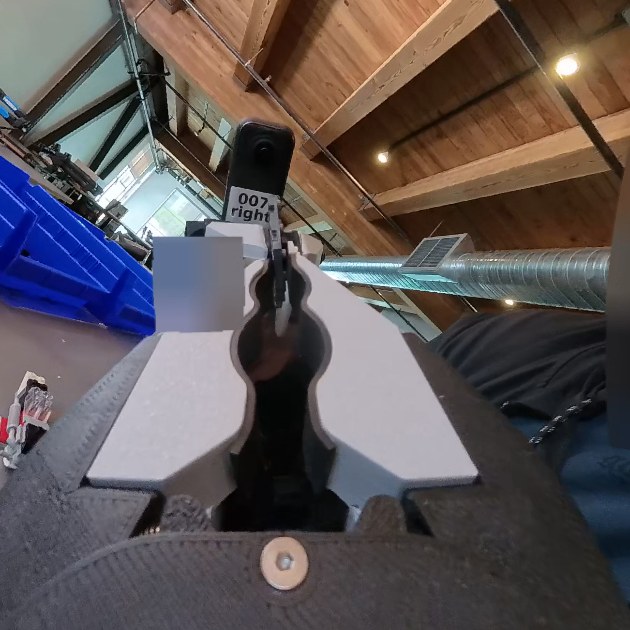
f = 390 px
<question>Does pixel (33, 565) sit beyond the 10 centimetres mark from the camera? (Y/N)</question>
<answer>N</answer>
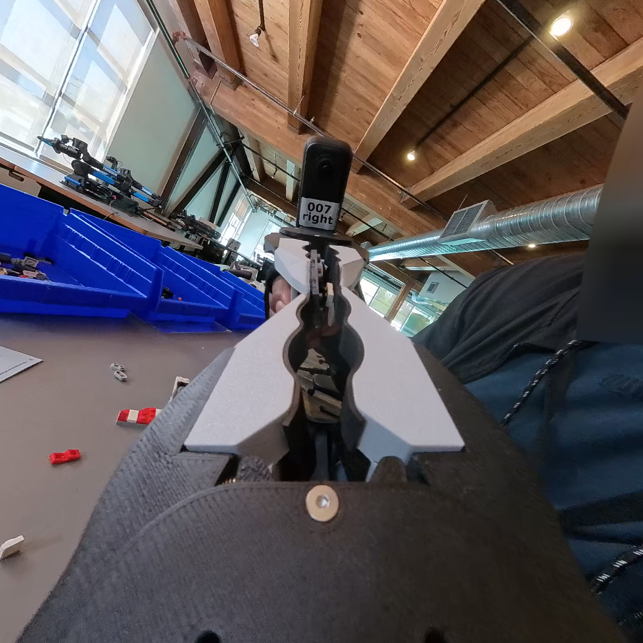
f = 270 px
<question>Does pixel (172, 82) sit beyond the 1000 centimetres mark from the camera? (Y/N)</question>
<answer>N</answer>
